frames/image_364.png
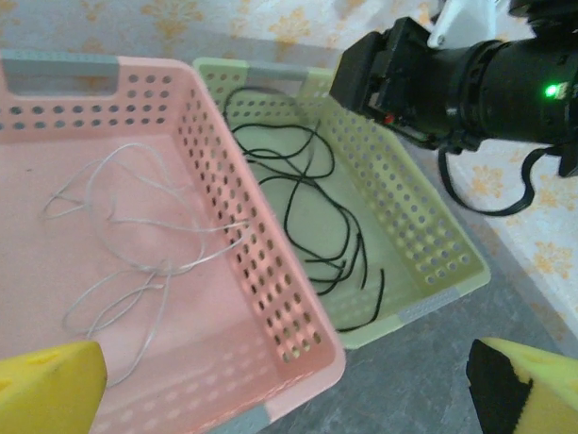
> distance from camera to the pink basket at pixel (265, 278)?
11.3 in
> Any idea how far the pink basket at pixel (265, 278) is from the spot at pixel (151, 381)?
4.2 in
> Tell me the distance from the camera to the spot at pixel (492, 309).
18.1 in
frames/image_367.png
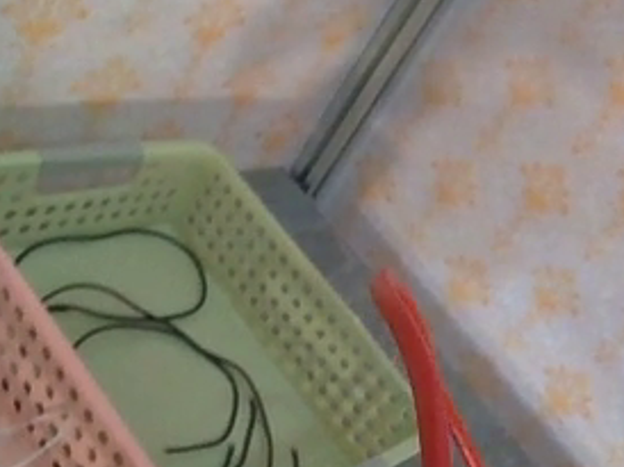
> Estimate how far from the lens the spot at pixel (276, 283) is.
26.9 in
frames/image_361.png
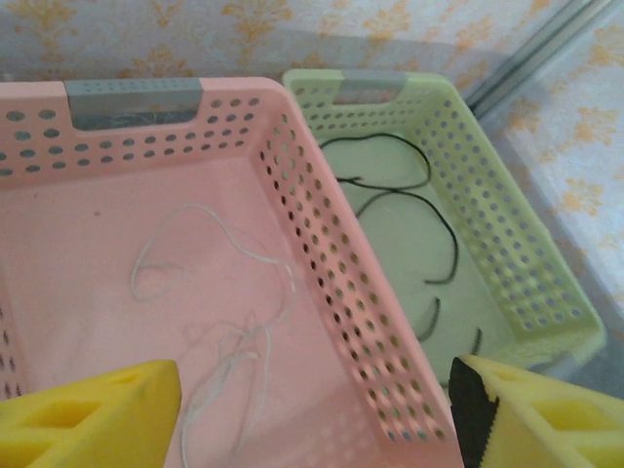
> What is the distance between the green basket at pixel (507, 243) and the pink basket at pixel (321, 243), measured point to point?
8.4 in
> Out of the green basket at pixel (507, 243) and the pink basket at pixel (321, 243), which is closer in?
The pink basket
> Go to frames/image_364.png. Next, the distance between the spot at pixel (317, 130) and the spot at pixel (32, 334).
15.5 in
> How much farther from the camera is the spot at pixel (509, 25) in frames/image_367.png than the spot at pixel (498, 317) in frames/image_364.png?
12.6 in
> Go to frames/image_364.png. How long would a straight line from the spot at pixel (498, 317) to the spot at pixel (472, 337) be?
2.5 in
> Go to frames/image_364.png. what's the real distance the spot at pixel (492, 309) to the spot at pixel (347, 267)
8.3 in
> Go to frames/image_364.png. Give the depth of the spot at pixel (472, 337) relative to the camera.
16.4 in
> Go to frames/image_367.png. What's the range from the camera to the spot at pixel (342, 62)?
33.4 in
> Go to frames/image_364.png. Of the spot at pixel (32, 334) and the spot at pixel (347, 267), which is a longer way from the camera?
The spot at pixel (347, 267)
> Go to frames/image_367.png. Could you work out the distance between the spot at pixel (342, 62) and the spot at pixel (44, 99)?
11.7 in
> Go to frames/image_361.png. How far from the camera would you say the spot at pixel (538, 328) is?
14.6 in
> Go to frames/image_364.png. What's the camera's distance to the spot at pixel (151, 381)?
9.9 in
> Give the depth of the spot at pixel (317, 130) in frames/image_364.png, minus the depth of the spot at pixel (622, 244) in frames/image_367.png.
-9.0 in
